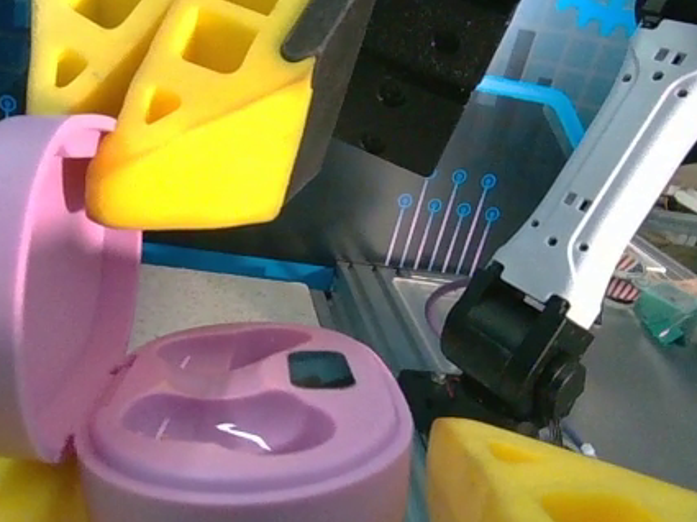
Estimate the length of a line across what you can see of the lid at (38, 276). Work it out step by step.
Actual size ≈ 3.7 cm
Edges: (22, 457), (53, 117)
Size in pixels = √((53 − 22)² + (457 − 117)²) = 341 px
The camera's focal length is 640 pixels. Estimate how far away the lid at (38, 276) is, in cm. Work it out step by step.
Depth = focal length × actual size ÷ size in pixels = 640 × 3.7 ÷ 341 = 6.9 cm
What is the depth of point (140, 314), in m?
0.579
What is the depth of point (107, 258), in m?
0.098
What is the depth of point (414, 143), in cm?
15.6
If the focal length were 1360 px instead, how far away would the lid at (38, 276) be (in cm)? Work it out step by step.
Depth = focal length × actual size ÷ size in pixels = 1360 × 3.7 ÷ 341 = 14.8 cm
